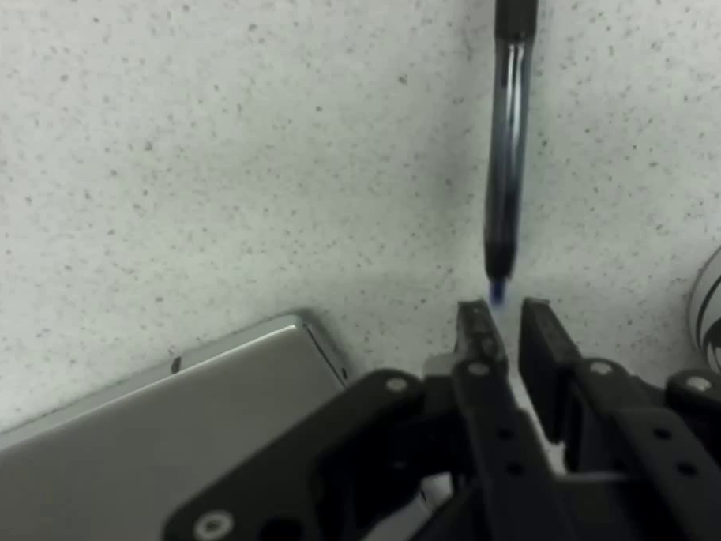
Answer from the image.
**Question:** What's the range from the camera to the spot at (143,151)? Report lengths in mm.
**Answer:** It's about 203 mm away.

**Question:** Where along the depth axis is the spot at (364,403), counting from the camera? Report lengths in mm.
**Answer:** It's 114 mm away.

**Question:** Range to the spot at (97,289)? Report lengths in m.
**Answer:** Somewhere near 0.231 m.

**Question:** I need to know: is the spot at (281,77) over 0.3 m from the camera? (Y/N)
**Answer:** N

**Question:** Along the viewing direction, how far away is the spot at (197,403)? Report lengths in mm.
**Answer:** 234 mm, roughly.

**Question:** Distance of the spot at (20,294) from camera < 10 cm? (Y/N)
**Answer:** N

